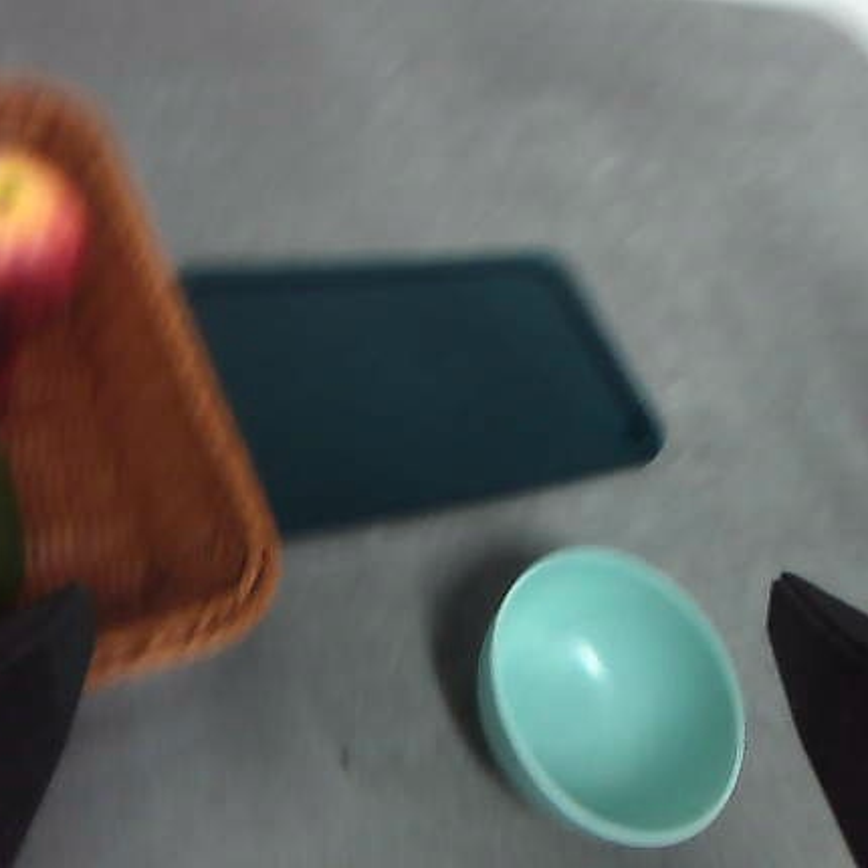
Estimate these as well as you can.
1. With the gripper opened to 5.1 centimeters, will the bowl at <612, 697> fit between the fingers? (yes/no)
No
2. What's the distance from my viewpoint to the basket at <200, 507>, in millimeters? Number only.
367
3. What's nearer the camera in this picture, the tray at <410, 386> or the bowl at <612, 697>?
bowl
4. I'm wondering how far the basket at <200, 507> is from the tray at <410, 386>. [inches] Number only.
6.3
